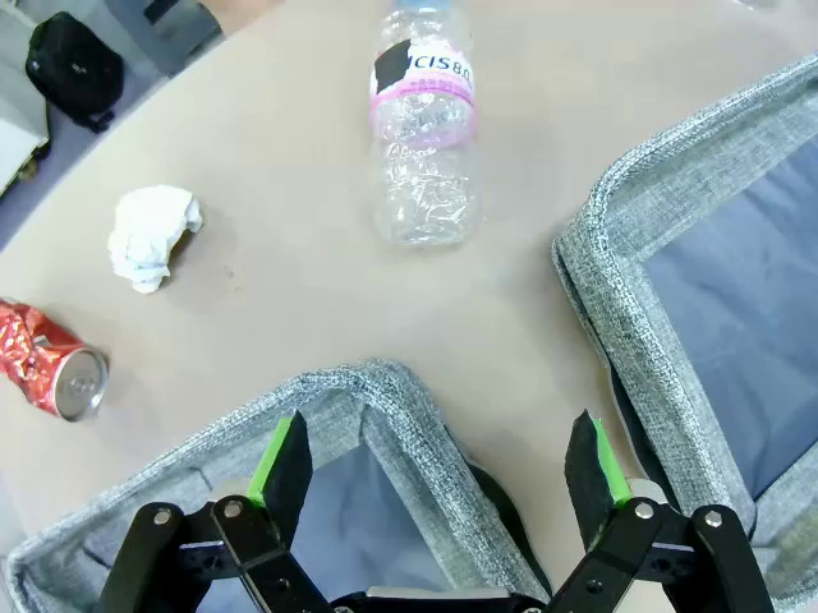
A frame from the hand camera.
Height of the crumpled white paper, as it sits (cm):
3.7
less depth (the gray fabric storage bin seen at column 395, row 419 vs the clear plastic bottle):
gray fabric storage bin
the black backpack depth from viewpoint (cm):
110.3
